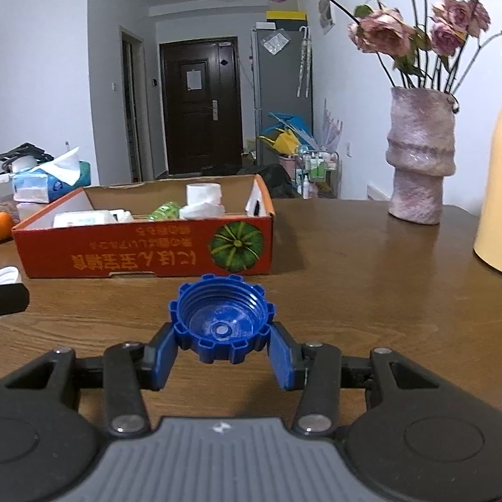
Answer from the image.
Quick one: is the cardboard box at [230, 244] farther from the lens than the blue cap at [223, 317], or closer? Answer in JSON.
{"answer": "farther"}
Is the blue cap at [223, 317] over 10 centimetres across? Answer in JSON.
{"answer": false}
